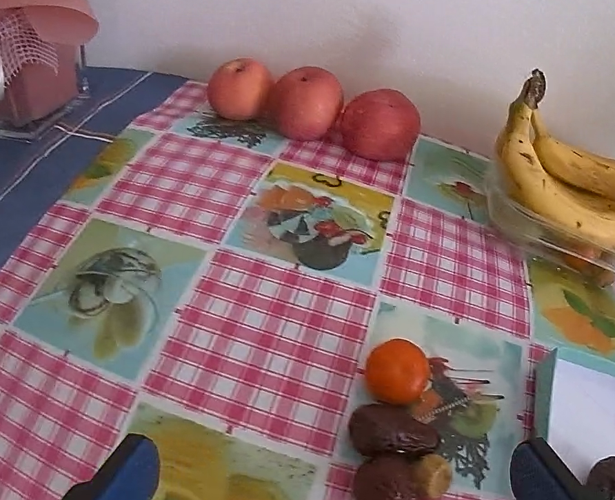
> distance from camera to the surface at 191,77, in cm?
52.8
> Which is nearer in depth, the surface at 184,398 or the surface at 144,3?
surface at 184,398
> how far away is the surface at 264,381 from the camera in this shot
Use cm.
25.5
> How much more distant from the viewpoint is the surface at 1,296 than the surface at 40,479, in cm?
8.2
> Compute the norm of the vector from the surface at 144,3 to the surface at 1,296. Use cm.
41.7
